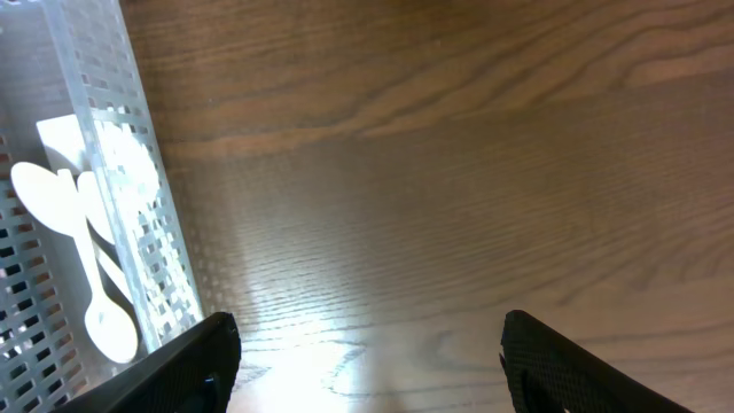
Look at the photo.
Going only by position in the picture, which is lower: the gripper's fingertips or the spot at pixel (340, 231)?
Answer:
The gripper's fingertips.
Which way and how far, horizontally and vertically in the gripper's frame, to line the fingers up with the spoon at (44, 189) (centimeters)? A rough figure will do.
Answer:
Left 24cm / down 3cm.
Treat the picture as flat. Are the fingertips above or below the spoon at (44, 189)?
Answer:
Below.
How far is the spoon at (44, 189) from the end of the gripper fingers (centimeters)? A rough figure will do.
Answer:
30cm.
